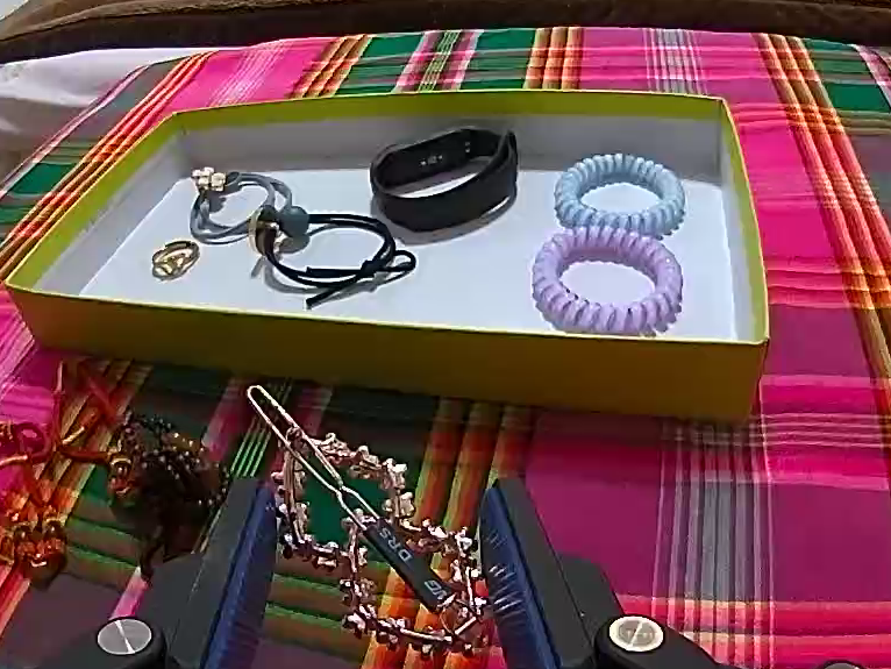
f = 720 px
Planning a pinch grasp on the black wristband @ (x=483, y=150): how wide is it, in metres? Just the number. 0.061
